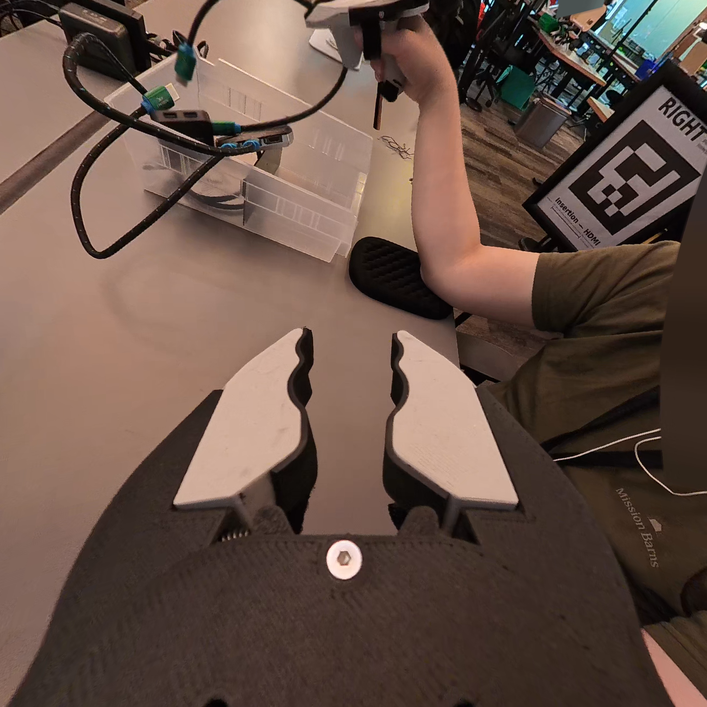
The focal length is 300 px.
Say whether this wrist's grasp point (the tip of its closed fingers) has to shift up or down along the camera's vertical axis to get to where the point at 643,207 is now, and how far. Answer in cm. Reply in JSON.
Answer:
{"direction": "up", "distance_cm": 29.9}

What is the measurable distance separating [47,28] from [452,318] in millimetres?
807

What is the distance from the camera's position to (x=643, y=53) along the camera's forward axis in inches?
157.00

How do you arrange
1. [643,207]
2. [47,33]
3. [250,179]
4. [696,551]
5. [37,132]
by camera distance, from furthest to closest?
[643,207] > [47,33] > [37,132] > [250,179] > [696,551]

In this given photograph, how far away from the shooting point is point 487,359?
646 millimetres

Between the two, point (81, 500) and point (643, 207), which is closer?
point (81, 500)

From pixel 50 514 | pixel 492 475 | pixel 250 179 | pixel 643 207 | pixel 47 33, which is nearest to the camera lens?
pixel 492 475

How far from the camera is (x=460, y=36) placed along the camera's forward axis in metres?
1.582

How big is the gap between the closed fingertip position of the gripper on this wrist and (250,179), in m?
0.313

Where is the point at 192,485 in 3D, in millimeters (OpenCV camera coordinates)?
(-36, 29, 66)

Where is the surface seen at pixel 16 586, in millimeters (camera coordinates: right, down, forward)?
(-228, 158, 201)

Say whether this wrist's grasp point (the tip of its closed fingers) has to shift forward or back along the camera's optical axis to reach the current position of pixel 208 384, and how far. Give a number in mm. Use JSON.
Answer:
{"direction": "forward", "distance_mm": 164}

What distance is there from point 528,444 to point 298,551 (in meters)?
0.059

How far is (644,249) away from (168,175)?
1.881 feet

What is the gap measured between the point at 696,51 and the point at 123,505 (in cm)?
613.9

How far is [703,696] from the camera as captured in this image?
0.198 metres

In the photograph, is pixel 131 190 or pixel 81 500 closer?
pixel 81 500

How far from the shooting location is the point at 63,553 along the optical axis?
0.216 meters

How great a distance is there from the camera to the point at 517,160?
311.6cm

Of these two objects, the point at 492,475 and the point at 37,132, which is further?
the point at 37,132

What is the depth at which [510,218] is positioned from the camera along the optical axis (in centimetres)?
241.9

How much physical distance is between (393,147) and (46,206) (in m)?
0.722

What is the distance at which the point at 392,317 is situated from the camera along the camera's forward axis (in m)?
0.450

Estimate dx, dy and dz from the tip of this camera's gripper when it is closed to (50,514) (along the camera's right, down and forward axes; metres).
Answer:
(-0.227, 0.131, 0.079)

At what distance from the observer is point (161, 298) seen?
1.095 ft

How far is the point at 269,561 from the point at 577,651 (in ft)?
0.151

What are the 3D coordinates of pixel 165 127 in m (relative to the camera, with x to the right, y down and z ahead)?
(-0.201, -0.242, 0.318)
